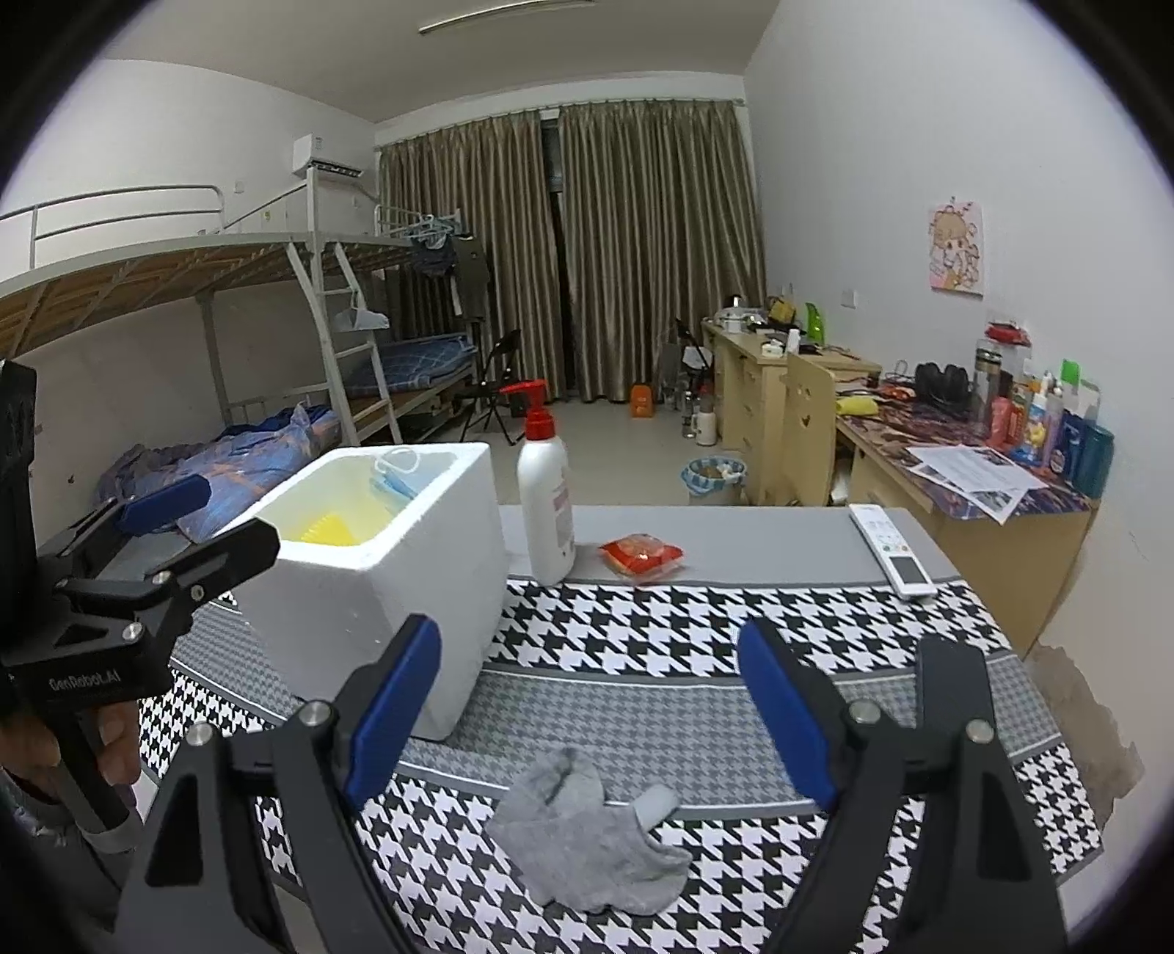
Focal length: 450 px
Q: If I put my fingers on the left side of the red snack packet at pixel <637, 555>, from the camera's view, are they between the red snack packet at pixel <637, 555> and the white remote?
A: no
Q: If the arm on the image's left takes whichever of the two is further left, which does it take, the white remote or the red snack packet at pixel <637, 555>?
A: the red snack packet
